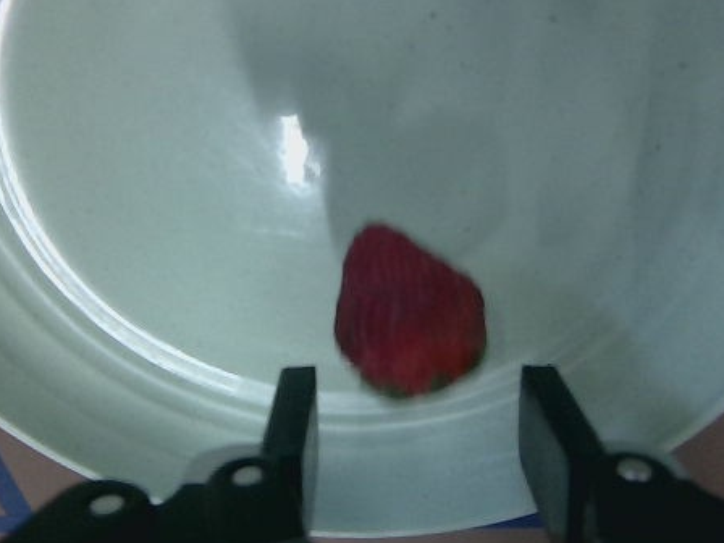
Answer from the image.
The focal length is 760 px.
Because of the plate at pixel (144, 71), which side of the frame is the risky lane, right or left?
[1] right [2] left
[2]
If you pull the plate at pixel (144, 71) toward the centre of the photo, on which side of it are you, right or left?
[1] left [2] right
[2]
